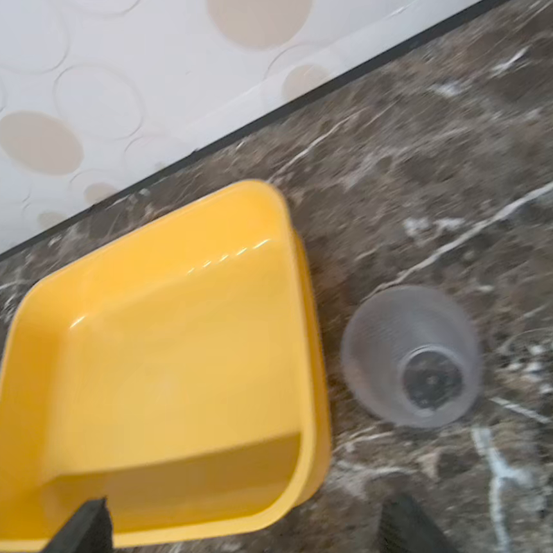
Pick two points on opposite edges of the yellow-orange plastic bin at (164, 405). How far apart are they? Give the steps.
True span ~ 25.3 cm
Edge pixels: (126, 235), (160, 543)
Span in the image = sqrt((160 - 126)**2 + (543 - 235)**2) = 310 px
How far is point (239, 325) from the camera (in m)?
0.400
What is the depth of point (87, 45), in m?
0.457
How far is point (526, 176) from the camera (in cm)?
31.7
